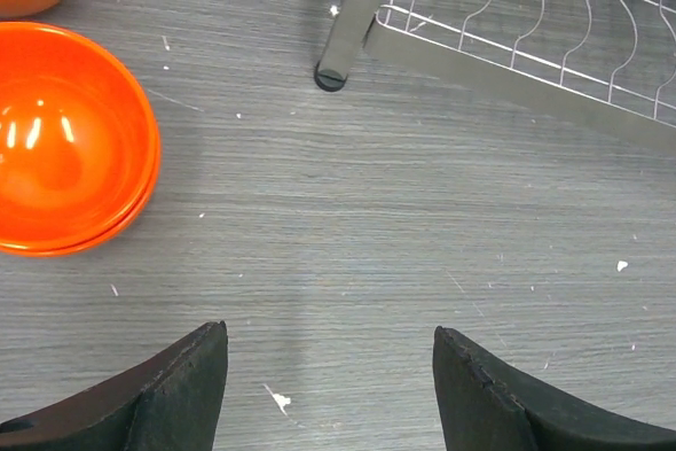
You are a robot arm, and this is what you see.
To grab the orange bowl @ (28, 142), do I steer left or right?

left

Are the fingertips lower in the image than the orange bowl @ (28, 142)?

yes

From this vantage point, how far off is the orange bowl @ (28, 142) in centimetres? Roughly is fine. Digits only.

25

